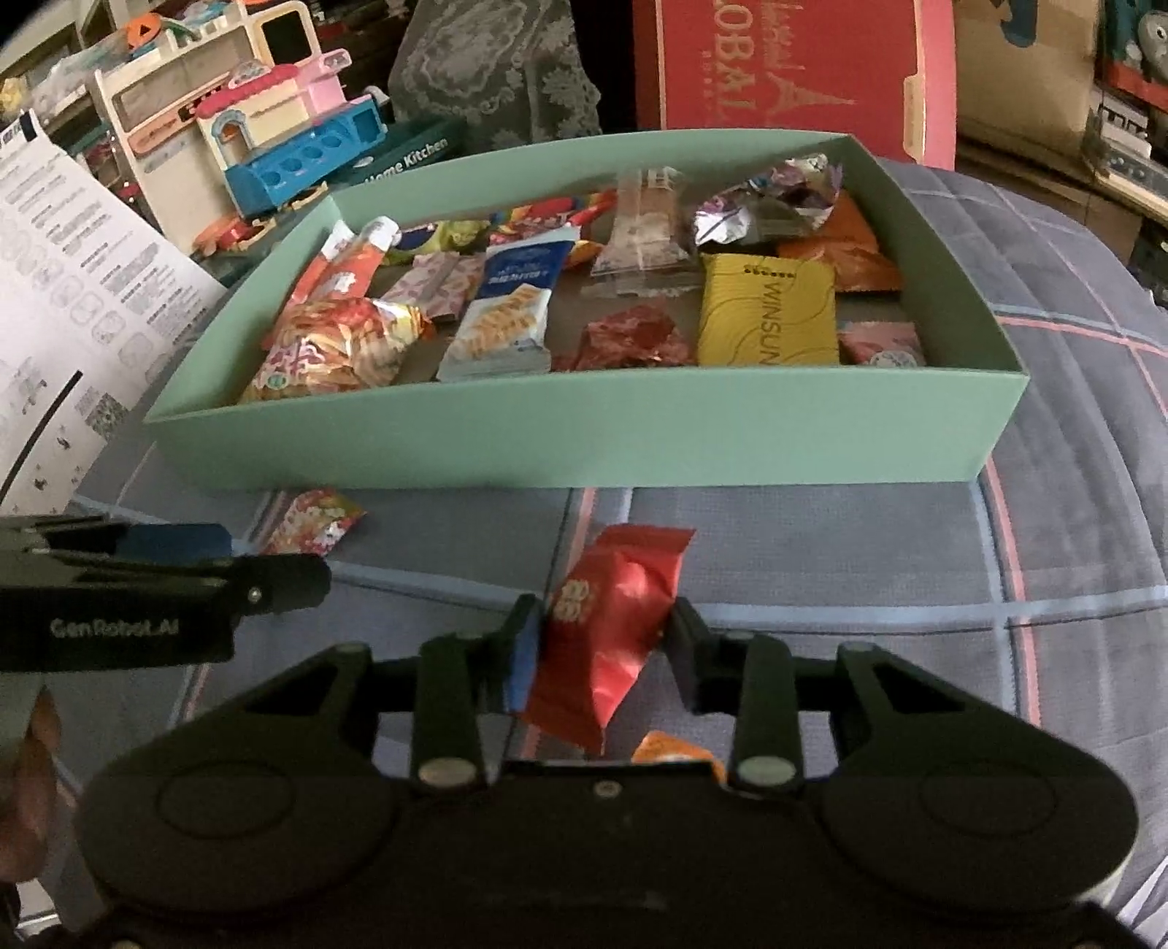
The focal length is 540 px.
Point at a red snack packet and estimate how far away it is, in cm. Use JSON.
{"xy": [610, 607], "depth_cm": 12.6}
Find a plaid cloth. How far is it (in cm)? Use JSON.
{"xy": [1023, 585], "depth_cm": 15.1}
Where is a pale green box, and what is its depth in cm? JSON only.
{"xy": [833, 423], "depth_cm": 16.4}
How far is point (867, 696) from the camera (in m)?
0.068
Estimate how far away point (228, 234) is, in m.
0.607
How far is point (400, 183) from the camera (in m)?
0.328
